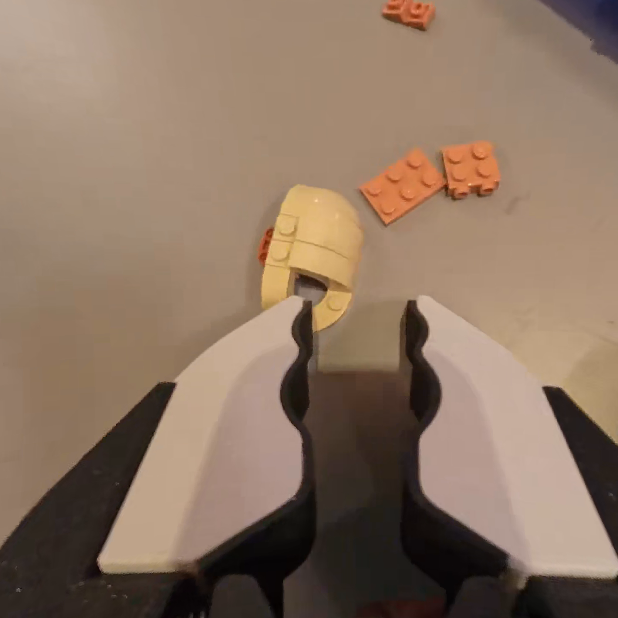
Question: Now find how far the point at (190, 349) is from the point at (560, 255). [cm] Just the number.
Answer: 12.4

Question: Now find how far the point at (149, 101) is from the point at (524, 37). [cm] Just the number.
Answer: 13.7

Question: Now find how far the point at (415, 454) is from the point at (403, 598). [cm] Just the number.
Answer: 8.0

